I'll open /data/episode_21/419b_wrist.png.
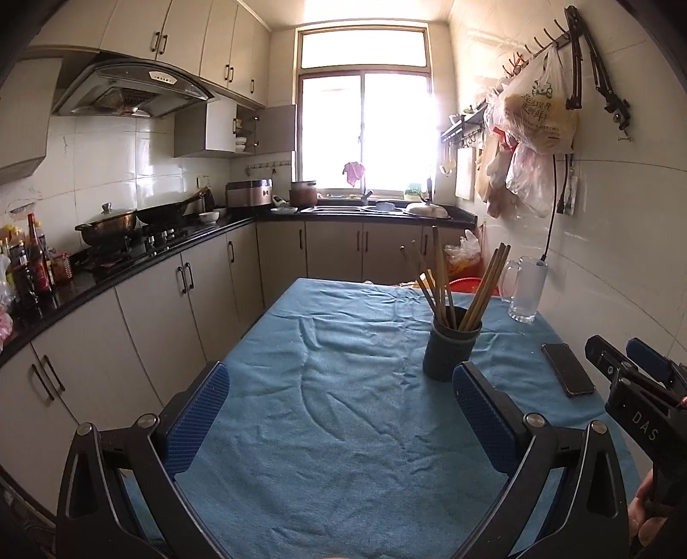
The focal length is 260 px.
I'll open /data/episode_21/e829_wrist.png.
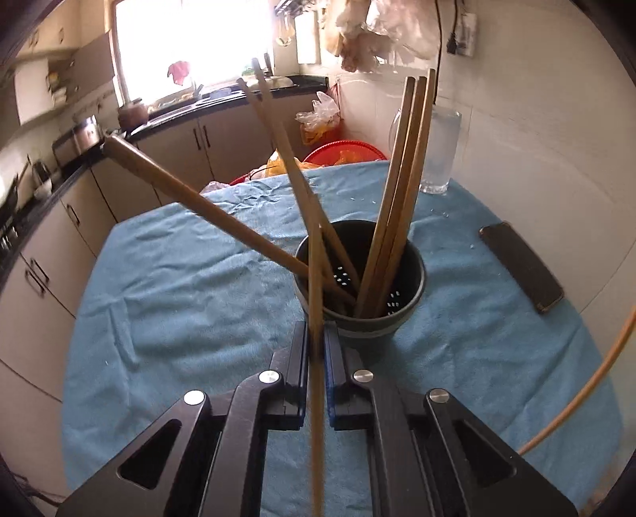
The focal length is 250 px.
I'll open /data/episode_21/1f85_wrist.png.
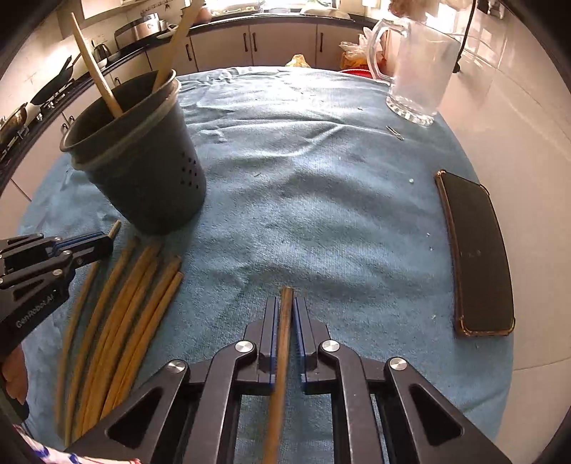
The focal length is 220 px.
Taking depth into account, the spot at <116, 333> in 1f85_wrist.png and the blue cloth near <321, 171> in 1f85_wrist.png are 0.206 m apart.
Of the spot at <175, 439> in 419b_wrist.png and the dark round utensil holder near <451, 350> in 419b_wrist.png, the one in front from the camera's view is the spot at <175, 439> in 419b_wrist.png.
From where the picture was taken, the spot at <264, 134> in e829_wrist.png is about 1.187 m away.
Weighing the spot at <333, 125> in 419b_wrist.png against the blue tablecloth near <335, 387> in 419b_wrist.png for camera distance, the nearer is the blue tablecloth near <335, 387> in 419b_wrist.png.
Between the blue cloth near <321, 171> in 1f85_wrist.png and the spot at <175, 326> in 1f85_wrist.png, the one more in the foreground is the spot at <175, 326> in 1f85_wrist.png.
